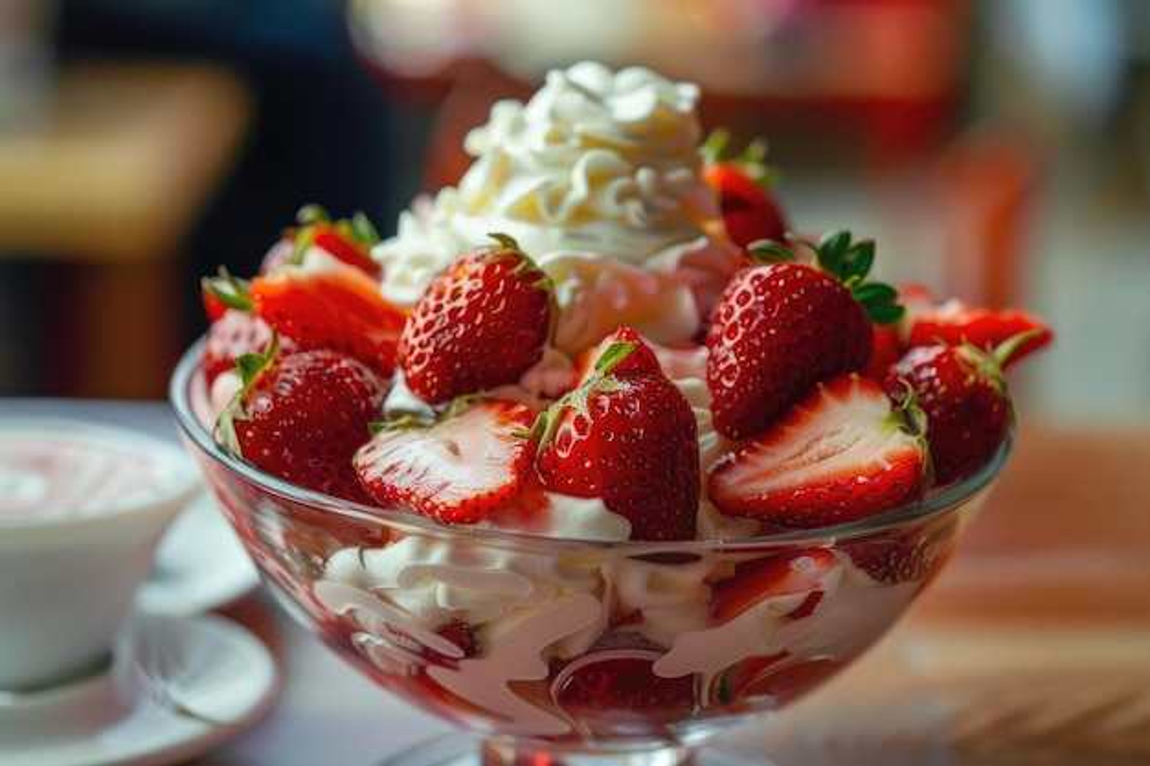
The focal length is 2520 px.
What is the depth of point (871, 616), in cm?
44.0
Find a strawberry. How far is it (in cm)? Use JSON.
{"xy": [827, 460], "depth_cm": 42.8}
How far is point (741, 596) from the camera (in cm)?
41.5
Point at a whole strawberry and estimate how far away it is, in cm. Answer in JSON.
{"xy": [627, 443], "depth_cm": 41.1}
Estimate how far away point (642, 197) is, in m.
0.488
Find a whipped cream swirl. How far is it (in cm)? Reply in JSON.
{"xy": [583, 206], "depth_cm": 48.4}
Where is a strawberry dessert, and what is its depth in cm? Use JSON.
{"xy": [599, 423], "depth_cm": 41.2}
